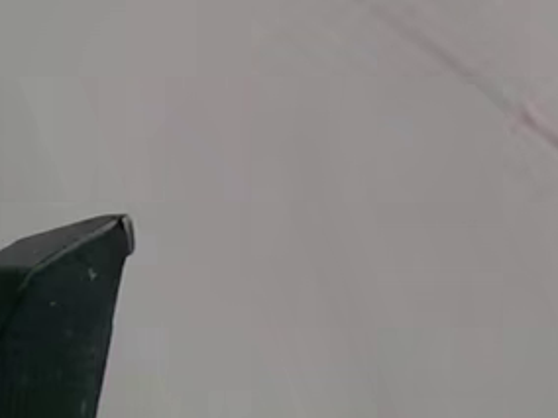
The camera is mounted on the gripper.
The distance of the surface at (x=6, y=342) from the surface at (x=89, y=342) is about 2.2 centimeters.
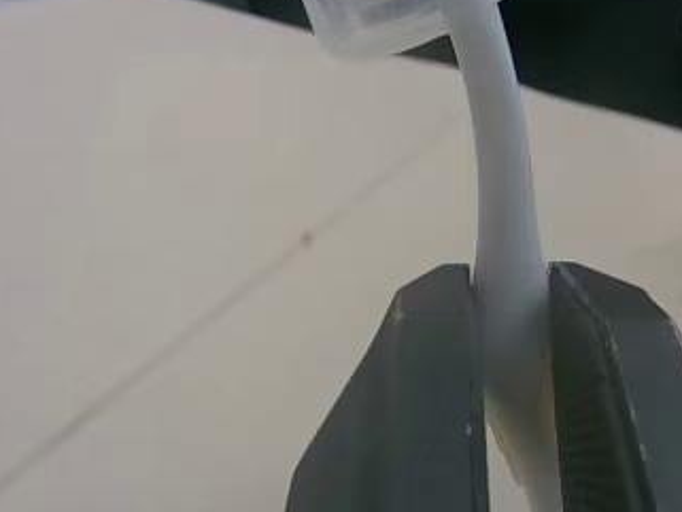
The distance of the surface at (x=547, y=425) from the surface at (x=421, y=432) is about 3.3 centimeters.
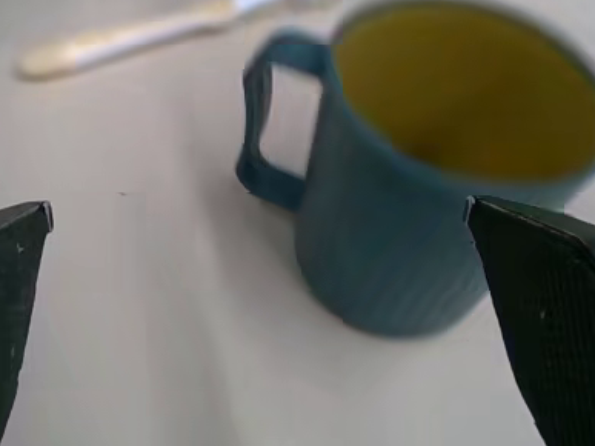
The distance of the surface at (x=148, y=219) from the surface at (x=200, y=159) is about 3.6 centimeters.
